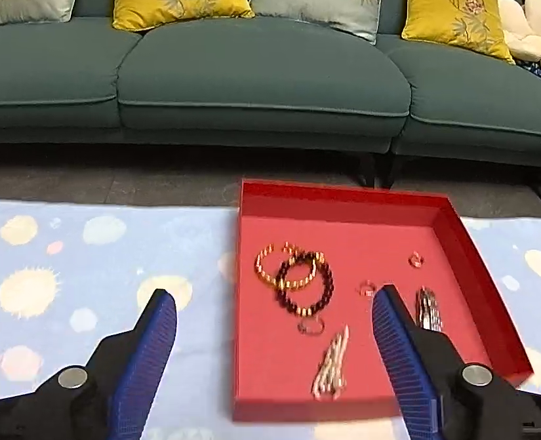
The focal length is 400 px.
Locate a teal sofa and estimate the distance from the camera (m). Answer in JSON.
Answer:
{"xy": [208, 84], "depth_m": 0.861}

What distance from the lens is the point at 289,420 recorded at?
270 millimetres

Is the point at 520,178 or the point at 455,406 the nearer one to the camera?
the point at 455,406

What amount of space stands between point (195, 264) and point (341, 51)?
2.670 ft

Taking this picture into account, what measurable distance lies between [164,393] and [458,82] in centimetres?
102.8

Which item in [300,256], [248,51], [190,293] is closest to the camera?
[190,293]

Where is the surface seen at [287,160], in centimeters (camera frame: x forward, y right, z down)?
(126.7, 5.3, -18.5)

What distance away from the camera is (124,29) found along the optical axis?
101.5 cm

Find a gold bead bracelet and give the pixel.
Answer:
(274, 264)

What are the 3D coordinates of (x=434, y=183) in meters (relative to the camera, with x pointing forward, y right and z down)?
(1.268, 0.543, -0.117)

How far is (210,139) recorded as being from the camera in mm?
951

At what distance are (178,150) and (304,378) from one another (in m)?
1.06

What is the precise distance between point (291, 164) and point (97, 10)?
819 millimetres

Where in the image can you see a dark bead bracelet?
(307, 284)

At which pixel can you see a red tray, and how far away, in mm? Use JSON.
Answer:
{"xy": [471, 281], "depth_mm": 376}

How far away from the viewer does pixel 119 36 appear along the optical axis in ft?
3.16

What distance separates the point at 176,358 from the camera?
1.013ft

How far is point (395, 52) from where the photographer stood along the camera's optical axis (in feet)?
3.51

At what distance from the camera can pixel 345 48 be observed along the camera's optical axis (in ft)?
3.32

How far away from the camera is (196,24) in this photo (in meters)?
1.04

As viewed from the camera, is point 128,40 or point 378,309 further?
point 128,40
